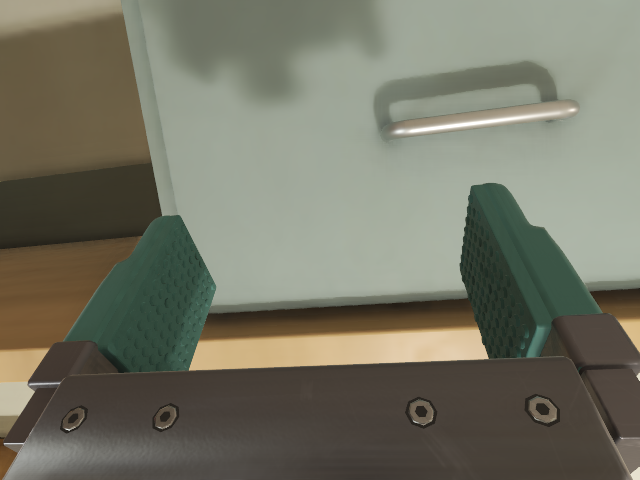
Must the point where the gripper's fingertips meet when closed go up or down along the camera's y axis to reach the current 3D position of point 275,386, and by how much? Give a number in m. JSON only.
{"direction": "down", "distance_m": 0.025}

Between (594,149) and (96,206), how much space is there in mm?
982

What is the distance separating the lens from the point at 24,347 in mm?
288

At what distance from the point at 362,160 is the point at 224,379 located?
202mm

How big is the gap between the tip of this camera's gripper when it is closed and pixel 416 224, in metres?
0.14

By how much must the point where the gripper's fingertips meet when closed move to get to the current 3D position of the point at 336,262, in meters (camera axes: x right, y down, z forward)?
(0.010, 0.015, 0.133)

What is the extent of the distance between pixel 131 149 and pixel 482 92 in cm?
88.7

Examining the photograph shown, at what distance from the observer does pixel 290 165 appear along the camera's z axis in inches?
10.03

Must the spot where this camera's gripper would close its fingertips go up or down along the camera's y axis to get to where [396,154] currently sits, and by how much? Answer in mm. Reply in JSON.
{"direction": "up", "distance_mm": 58}

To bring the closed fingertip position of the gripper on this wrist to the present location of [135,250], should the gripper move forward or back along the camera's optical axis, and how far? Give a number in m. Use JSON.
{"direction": "back", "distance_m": 0.018}

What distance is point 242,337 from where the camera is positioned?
0.26 meters

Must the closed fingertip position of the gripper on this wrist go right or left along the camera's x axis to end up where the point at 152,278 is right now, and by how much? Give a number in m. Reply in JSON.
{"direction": "left", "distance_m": 0.051}

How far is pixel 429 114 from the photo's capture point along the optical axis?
0.24m

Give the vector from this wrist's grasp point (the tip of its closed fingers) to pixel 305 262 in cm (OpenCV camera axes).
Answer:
(-1.3, 1.5, 13.6)

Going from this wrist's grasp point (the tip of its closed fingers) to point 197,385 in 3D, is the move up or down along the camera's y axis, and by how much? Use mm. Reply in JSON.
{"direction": "down", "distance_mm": 26}

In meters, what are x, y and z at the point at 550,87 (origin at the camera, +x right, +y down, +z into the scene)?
(0.141, -0.093, 0.225)

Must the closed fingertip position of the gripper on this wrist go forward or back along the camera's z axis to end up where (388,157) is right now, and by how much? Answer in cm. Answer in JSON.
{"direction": "forward", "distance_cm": 11.4}

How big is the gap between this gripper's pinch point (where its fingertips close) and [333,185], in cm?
12.9

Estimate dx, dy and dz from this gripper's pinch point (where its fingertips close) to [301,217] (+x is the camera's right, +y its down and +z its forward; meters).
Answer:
(-0.015, -0.017, 0.130)

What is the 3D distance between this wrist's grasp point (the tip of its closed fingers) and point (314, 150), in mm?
135
